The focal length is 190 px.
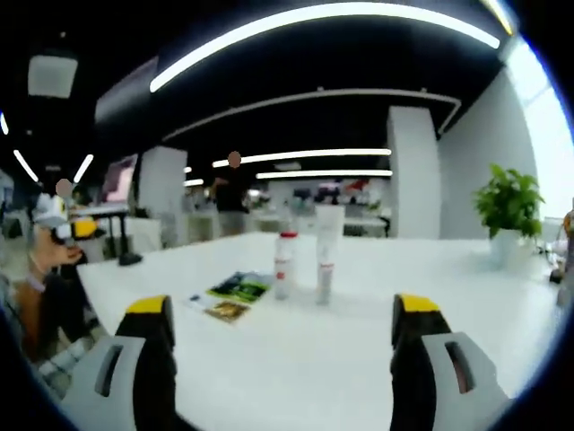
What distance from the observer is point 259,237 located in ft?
3.686

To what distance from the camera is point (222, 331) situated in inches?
9.37

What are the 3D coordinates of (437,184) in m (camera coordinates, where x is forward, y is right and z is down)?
(2.063, 2.187, -0.453)

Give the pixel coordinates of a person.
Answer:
(235, 193)

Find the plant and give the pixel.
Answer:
[507, 211]

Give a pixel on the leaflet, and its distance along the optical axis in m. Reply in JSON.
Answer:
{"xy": [238, 287], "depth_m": 0.405}

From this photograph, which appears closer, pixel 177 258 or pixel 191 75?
pixel 177 258

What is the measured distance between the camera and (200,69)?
196.0 cm

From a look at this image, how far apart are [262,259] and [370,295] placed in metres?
0.401

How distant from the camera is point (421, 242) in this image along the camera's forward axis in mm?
840

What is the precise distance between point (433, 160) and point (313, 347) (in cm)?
299.7

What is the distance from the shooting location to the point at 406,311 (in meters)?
0.073

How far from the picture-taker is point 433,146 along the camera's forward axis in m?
2.045

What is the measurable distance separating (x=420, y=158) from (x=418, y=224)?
3.116ft

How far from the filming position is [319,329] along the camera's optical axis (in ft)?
0.829

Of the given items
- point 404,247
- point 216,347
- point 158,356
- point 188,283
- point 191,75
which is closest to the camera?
point 158,356

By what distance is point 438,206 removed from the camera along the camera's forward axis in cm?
207.0

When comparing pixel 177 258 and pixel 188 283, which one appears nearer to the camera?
pixel 188 283

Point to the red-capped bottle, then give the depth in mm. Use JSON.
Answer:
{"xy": [285, 265], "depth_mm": 352}

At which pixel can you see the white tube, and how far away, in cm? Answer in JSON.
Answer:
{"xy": [326, 254], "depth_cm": 33.1}

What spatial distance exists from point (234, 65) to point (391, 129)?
2.581m

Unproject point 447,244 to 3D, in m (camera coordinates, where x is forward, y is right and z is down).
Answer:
(0.749, 0.883, 0.156)
